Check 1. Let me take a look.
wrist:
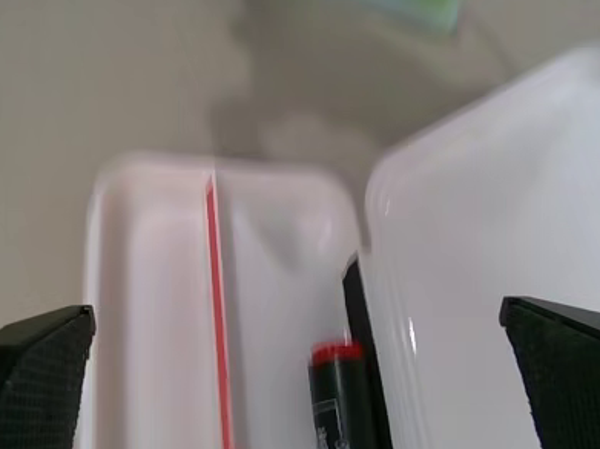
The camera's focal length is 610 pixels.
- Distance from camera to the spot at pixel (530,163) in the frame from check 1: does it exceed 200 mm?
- no
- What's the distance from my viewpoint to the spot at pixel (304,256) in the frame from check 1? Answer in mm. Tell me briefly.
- The camera is 227 mm from the spot at pixel (304,256) in the frame from check 1.
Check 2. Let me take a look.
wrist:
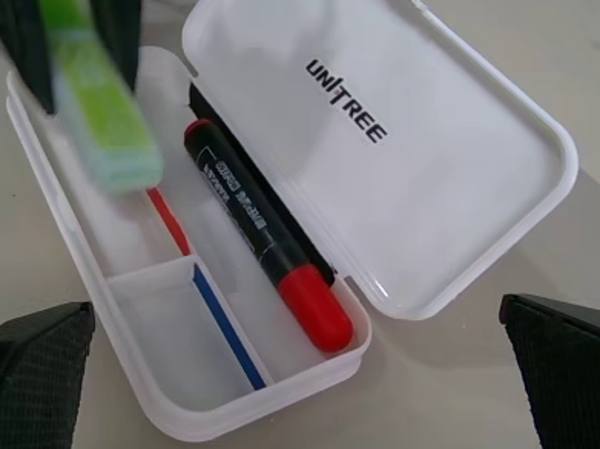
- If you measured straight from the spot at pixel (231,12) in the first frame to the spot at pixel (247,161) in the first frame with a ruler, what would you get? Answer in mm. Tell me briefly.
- Around 78 mm.
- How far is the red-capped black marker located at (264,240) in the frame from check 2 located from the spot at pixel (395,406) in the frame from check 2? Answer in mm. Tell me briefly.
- About 84 mm, straight-line.
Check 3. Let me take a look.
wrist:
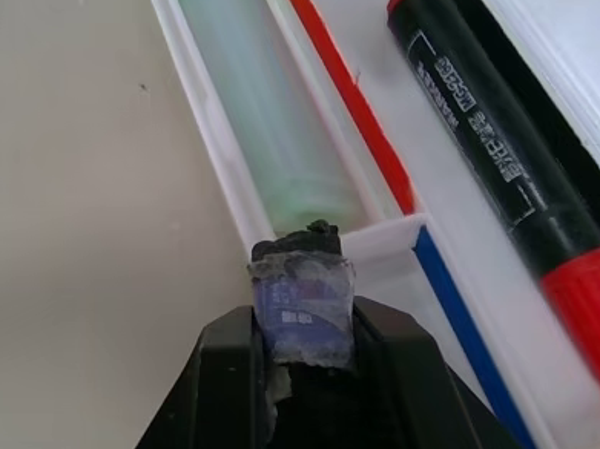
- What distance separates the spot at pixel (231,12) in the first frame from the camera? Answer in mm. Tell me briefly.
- Somewhere near 269 mm.
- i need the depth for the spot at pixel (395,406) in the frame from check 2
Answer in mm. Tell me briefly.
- Roughly 236 mm.
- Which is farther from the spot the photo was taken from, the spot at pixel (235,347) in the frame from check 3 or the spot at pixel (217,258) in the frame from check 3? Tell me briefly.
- The spot at pixel (217,258) in the frame from check 3 is the farther one.
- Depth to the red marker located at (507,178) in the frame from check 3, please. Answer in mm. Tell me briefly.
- Roughly 148 mm.
